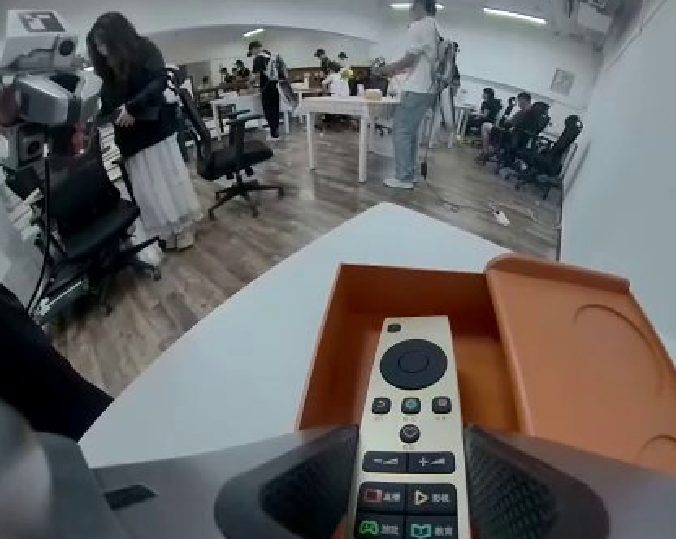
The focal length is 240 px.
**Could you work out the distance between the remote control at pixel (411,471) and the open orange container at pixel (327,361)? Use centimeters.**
8.6

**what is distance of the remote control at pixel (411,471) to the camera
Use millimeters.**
70

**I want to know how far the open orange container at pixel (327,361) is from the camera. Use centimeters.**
14.8

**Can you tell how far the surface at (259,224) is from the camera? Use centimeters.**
191.6

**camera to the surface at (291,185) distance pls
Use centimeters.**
245.5

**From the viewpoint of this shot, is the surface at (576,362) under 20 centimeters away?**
yes

